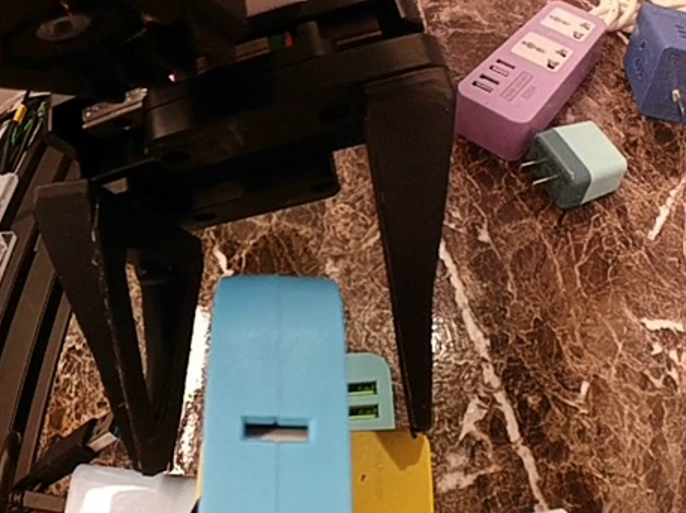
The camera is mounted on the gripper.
Considering the yellow block @ [392, 459] and the dark-blue cube plug, which is farther from the gripper's fingertip position?
=> The dark-blue cube plug.
Which sideways direction is toward the teal adapter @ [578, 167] for the gripper, left or right?
=> Right.
In the frame, are the jaws right or left of the purple power strip?
=> Left.
Quick one: down or up in the image to get the gripper clear of the teal adapter?
=> Down.
Tell me whether the yellow block @ [392, 459] needs to go down or up in the image to reach the purple power strip.
=> Up.
Would 0.11 meters of travel straight ahead put the fingertips further forward than the purple power strip? Answer yes or no.
=> No.
If the robot picked up the teal adapter and carried it to the yellow block @ [392, 459], would that object end up farther from the camera or closer to it than where it started?
=> Closer.
